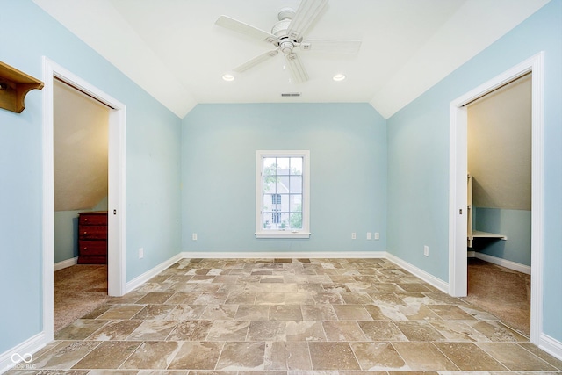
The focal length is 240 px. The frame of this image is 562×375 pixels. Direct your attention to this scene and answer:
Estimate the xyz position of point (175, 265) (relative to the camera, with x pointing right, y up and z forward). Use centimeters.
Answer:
(-169, -125, 380)

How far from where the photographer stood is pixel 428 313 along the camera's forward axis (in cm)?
226

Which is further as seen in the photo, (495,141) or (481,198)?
(481,198)

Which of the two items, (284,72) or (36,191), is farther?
(284,72)

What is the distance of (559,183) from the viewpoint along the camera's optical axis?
162cm

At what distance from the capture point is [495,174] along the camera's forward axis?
3.59 meters

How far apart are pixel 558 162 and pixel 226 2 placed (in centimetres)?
278

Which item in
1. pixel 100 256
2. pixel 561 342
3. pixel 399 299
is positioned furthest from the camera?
pixel 100 256

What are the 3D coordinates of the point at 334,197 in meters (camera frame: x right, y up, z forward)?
(0.96, -0.18, 4.30)

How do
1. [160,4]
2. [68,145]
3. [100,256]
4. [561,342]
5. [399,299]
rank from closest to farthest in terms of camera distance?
[561,342] → [160,4] → [399,299] → [68,145] → [100,256]

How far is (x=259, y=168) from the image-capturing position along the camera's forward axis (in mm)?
4297

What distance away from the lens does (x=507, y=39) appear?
1984 mm

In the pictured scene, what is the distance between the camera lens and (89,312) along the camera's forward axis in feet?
7.50

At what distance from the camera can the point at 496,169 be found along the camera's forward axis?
352cm

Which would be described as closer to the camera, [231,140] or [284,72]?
[284,72]

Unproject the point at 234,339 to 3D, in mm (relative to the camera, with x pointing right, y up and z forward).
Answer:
(-368, -1191, 1858)

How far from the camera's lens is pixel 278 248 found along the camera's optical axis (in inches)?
169

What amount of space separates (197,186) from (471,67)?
4.10m

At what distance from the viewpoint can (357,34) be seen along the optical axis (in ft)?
7.97

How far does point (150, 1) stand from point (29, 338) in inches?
107

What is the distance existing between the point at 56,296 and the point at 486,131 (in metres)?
5.64

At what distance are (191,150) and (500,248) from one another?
18.1ft

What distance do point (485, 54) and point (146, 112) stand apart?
3814 mm
